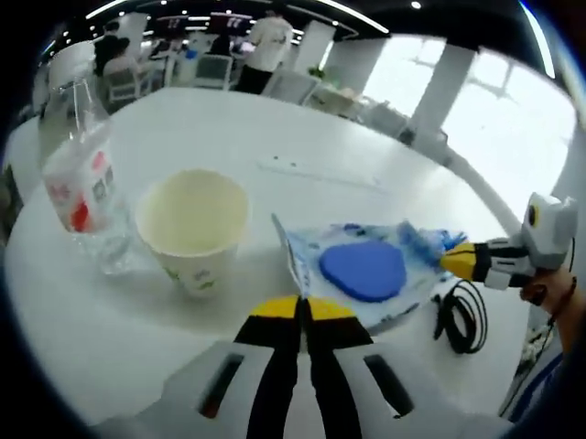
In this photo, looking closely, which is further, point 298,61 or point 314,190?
point 298,61

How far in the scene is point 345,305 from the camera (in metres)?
0.152

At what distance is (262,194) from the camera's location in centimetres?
24.2

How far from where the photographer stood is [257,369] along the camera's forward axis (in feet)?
0.164

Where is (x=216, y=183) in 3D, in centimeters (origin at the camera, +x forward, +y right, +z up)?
(11.9, -5.5, 2.1)

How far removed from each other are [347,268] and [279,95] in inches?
55.66

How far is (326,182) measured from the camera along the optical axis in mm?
316

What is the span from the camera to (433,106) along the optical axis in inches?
79.75

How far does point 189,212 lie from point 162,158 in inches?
7.31

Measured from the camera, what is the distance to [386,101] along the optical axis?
6.643 feet

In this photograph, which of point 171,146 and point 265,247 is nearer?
point 265,247

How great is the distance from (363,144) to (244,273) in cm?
58.2

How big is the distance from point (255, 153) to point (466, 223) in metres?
0.661

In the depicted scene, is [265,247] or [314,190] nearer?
[265,247]

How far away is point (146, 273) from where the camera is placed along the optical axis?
0.397 ft

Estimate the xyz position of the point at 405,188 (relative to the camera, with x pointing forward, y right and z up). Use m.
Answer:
(0.433, 0.260, 0.064)

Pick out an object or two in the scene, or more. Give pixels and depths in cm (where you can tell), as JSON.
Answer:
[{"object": "black cable", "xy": [463, 319]}, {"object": "white table", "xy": [302, 137], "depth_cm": 44.1}, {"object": "paper cup", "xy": [194, 229]}, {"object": "blue wipes pack", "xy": [366, 271], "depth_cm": 17.8}]

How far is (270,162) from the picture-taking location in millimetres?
307
